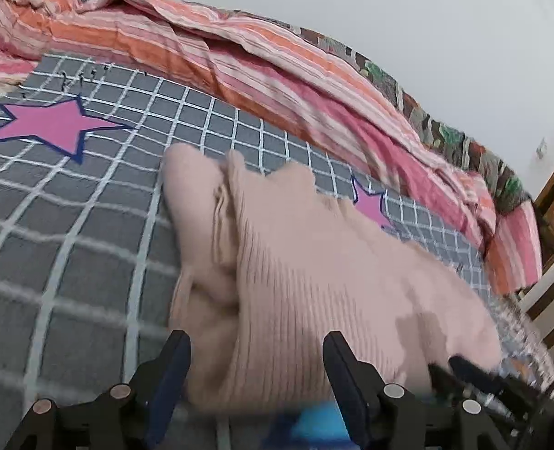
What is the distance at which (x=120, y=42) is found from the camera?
0.35 metres

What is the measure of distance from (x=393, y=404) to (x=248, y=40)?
0.50 metres

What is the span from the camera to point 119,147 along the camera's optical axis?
0.749 ft

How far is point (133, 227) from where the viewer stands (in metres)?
0.15

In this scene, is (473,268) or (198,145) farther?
(473,268)

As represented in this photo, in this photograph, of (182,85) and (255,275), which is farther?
(182,85)

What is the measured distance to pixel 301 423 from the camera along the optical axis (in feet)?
0.36

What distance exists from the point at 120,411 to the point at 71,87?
1.352ft

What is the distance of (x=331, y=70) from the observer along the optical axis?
0.47 m

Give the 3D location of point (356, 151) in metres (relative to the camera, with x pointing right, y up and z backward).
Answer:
(0.151, 0.143, -0.509)

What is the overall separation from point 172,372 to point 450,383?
189 mm

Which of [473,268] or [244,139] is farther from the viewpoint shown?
[473,268]

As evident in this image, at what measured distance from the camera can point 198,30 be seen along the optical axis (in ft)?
1.23

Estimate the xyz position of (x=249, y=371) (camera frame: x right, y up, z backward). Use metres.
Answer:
(-0.011, -0.059, -0.103)

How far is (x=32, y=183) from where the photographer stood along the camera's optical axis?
13.4 centimetres

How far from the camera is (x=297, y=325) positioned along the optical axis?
0.12 metres

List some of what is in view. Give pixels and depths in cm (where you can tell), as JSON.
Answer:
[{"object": "striped quilt", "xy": [261, 66], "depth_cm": 42.6}, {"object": "pink ribbed sweater", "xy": [307, 275], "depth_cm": 14.8}, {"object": "grey checked blanket", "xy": [10, 244]}]

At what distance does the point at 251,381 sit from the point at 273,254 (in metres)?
0.07
